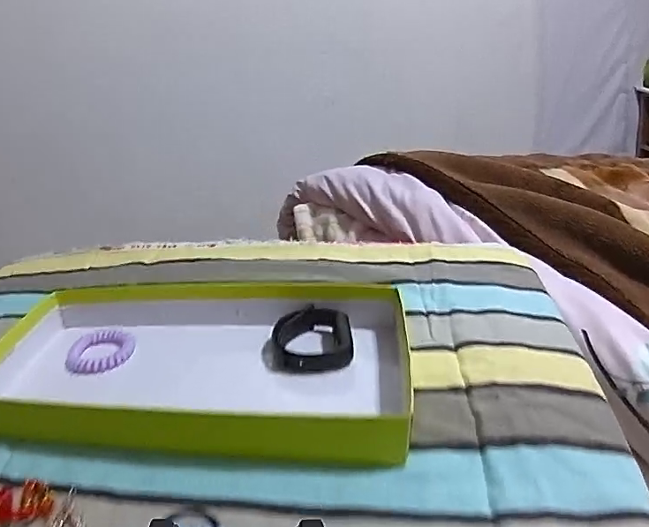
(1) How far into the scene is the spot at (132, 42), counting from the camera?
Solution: 1.255 metres.
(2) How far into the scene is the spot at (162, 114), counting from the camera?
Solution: 1.350 metres.
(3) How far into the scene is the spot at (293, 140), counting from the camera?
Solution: 1.525 metres.
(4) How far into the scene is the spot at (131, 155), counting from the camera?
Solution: 1.352 metres.
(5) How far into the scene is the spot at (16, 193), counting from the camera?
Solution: 1.249 metres.
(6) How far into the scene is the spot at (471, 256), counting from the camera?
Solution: 0.527 metres.
